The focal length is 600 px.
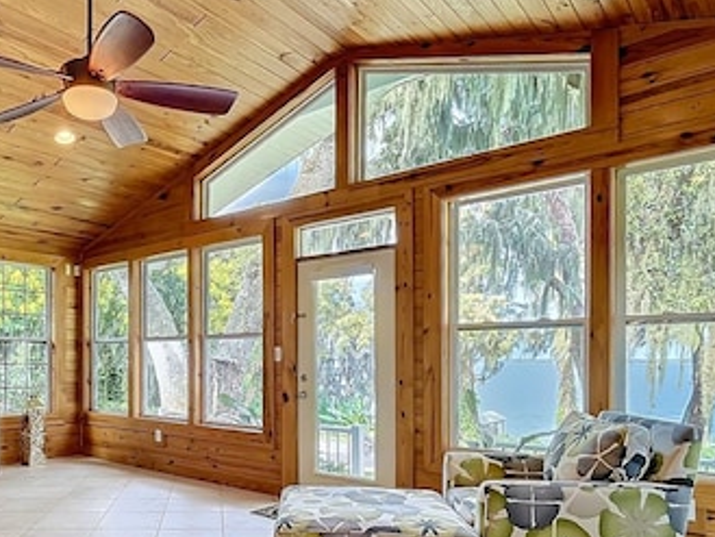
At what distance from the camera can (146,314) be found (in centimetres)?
611

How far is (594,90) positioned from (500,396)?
1.94 meters

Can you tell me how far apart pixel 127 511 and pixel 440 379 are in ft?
8.04

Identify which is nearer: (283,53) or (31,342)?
(283,53)

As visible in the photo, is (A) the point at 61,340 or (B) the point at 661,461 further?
(A) the point at 61,340

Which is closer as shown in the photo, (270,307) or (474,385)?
(474,385)

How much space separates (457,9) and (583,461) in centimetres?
277

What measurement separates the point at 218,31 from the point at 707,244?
10.5 feet

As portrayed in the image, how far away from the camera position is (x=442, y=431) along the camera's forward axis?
426 centimetres

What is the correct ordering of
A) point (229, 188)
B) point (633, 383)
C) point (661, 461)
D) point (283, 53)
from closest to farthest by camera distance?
point (661, 461), point (633, 383), point (283, 53), point (229, 188)

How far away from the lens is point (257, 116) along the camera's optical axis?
5479mm

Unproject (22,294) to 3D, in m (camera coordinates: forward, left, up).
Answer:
(6.08, 3.72, -0.26)

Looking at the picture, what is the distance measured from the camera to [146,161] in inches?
219

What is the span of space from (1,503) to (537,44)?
16.3 ft

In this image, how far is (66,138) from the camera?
4843 millimetres

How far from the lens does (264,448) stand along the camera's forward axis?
4.96 metres

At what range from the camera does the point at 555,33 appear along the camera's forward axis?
4.35 meters

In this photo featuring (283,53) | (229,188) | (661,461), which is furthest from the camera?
(229,188)

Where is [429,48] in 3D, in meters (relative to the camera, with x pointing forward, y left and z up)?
(4.70, -0.43, 1.50)

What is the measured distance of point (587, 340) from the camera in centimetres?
398

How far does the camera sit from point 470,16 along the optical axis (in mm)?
4234

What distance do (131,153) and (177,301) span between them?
149cm

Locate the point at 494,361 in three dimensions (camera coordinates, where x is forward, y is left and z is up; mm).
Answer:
(4270, -873, -657)
